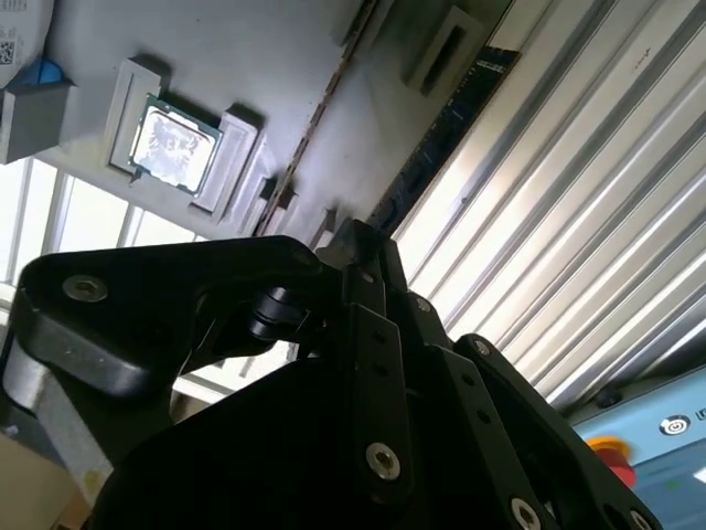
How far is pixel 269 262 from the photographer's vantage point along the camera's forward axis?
0.330 ft

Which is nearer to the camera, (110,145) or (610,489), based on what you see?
(610,489)

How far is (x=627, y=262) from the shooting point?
25.3 centimetres

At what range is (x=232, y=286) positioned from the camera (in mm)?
90

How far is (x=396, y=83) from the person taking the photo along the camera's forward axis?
0.200 meters

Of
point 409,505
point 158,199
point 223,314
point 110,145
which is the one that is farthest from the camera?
point 158,199

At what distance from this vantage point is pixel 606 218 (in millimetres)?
240

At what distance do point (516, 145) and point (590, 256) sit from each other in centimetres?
8.4

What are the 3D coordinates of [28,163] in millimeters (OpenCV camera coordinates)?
(-175, -54, 233)

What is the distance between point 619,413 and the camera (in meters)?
0.275

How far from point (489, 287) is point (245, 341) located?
0.193m

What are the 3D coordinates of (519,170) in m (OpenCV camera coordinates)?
(0.088, -0.049, 0.228)

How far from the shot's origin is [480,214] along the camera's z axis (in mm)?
241

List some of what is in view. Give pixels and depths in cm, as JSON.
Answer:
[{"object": "ram", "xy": [442, 145], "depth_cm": 14.7}]

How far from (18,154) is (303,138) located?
4.99 inches

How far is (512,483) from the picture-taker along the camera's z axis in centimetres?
6.6

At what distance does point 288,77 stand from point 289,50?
1.2 cm

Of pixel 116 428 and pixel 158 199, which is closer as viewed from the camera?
pixel 116 428
